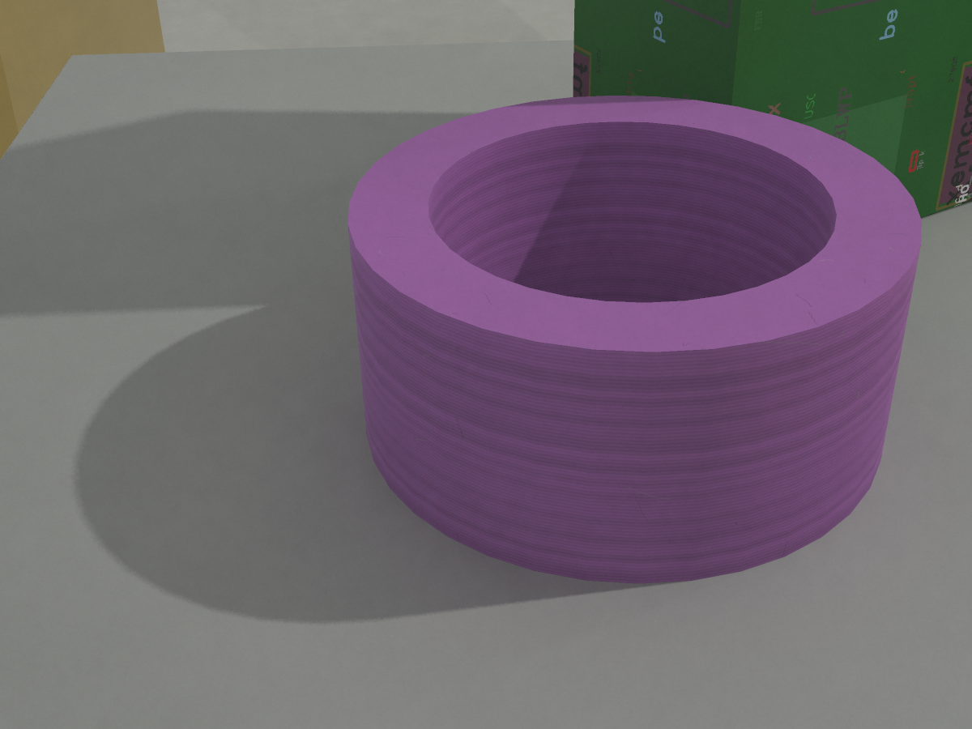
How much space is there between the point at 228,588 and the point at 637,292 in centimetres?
12.1

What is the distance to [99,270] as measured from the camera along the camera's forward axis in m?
0.32

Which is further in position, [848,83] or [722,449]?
[848,83]

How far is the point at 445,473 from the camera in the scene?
22.7 cm

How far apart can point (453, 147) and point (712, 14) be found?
2.64 inches

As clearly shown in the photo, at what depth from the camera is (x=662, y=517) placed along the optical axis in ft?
0.71

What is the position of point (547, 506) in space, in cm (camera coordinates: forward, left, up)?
(21.9, -1.0, -2.4)

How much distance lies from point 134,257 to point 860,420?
190 mm

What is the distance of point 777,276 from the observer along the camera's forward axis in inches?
10.66

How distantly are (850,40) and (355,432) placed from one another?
0.14m

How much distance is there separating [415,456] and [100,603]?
0.198ft

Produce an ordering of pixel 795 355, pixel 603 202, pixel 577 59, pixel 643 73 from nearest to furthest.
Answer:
pixel 795 355, pixel 603 202, pixel 643 73, pixel 577 59

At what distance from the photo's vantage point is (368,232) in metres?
0.23

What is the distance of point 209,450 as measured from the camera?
25.9 cm

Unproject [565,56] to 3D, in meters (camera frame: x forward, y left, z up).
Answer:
(0.446, -0.028, 0.107)

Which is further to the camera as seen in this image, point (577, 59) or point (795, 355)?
point (577, 59)

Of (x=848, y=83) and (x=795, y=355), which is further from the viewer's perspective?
(x=848, y=83)

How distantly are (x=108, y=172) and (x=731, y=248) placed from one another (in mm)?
190

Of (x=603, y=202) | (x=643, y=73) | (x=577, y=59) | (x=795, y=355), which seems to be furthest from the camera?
(x=577, y=59)

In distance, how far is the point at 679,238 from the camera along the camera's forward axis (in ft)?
0.94

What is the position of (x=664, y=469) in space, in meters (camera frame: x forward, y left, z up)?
(0.211, -0.029, -0.017)

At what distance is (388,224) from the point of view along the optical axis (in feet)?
0.77

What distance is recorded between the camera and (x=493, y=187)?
0.27 meters
